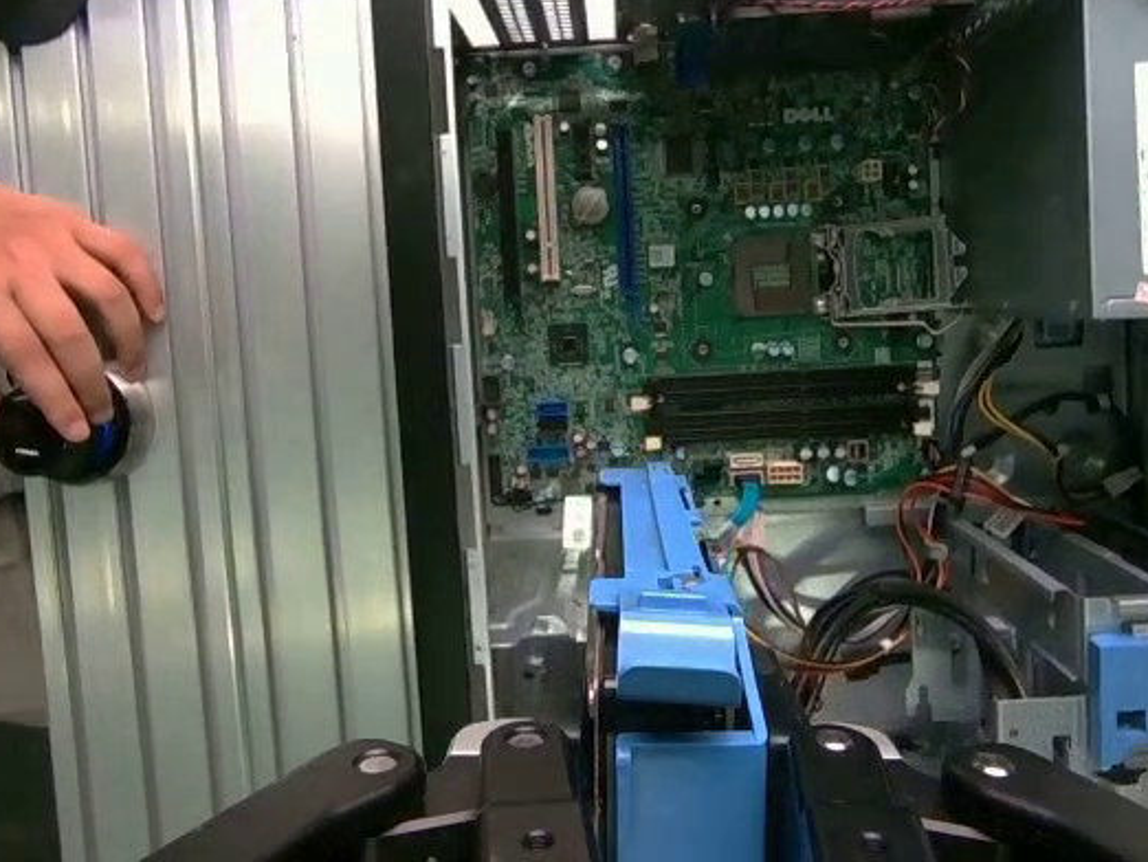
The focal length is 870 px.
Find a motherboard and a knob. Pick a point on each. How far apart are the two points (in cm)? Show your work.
Motherboard: at (720, 273), depth ≈ 46.0 cm
Knob: at (25, 443), depth ≈ 43.9 cm
Difference across the image ≈ 36.7 cm
Depth difference = 46.0 - 43.9 = 2.1 cm
Straight-line distance = √(difference across the image² + depth difference²) = √(36.7² + 2.1²) = 36.8 cm
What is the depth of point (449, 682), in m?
0.318
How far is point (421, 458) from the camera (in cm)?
31.4
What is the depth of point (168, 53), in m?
0.480
